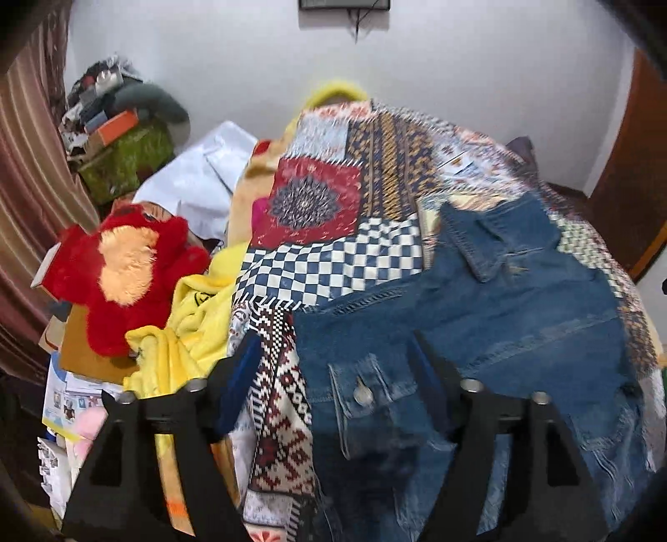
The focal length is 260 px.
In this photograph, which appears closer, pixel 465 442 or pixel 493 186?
pixel 465 442

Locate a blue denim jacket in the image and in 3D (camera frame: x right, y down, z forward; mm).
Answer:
(492, 317), at (170, 53, 233)

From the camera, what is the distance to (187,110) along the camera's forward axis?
3.566ft

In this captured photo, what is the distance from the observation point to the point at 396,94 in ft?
3.56

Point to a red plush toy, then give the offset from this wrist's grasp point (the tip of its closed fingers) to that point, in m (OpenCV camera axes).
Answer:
(125, 274), offset (-0.329, -0.024, 0.174)

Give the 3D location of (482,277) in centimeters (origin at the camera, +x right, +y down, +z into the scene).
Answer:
(16.5, 1.1, 25.1)

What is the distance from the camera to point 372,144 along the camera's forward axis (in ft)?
1.56

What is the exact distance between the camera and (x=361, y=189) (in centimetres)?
43.8

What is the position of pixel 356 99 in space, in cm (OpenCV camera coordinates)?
(11.4, -86.4, 109.7)

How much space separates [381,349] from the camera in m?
0.24

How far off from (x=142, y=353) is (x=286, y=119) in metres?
1.34

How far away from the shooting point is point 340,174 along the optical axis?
0.45 metres

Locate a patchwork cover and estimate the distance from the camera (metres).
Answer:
[334, 258], 0.313 metres

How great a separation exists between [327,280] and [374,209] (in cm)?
15.3

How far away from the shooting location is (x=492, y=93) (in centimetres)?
97.4

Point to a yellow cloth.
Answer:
[188,334]

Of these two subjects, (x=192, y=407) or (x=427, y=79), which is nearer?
(x=192, y=407)

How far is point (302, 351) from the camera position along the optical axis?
0.833ft

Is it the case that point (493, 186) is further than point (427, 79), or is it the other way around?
point (427, 79)

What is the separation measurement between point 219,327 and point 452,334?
256 mm

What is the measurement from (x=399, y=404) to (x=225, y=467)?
176mm
